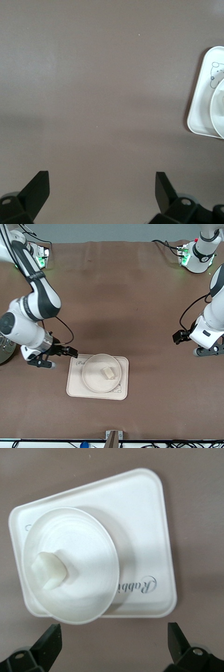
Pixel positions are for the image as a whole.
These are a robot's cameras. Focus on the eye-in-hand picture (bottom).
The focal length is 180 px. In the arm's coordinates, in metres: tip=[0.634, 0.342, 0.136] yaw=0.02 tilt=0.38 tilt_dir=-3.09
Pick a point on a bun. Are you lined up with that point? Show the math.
Bun: at (48, 570)
Spot straight below the gripper: (150, 588)
Gap right in the image ≈ -0.156 m
Gap up in the image ≈ 0.028 m
Image right, in the arm's axes = (cos(yaw), sin(yaw)) = (cos(0.02), sin(0.02)) = (1.000, 0.020)
Image up, in the arm's axes = (-sin(yaw), cos(yaw)) = (-0.020, 1.000)
Move = gap right · image right + gap up · image up = -0.156 · (1.000, 0.020) + 0.028 · (-0.020, 1.000) = (-0.157, 0.025) m
Target = tip + move = (0.634, 0.342) + (-0.157, 0.025) = (0.477, 0.367) m
Distance to move = √((-0.157)² + 0.025²) = 0.159 m
Lined up (within 0.02 m)? 0.159 ≥ 0.02, so no
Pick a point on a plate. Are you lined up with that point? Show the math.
Plate: at (83, 587)
Spot straight below the gripper: (150, 588)
Gap right in the image ≈ -0.121 m
Gap up in the image ≈ -0.010 m
Image right, in the arm's axes = (cos(yaw), sin(yaw)) = (cos(0.02), sin(0.02)) = (1.000, 0.020)
Image up, in the arm's axes = (-sin(yaw), cos(yaw)) = (-0.020, 1.000)
Move = gap right · image right + gap up · image up = -0.121 · (1.000, 0.020) + (-0.010) · (-0.020, 1.000) = (-0.121, -0.012) m
Target = tip + move = (0.634, 0.342) + (-0.121, -0.012) = (0.513, 0.330) m
Distance to move = √((-0.121)² + (-0.012)²) = 0.122 m
Lined up (within 0.02 m)? 0.122 ≥ 0.02, so no
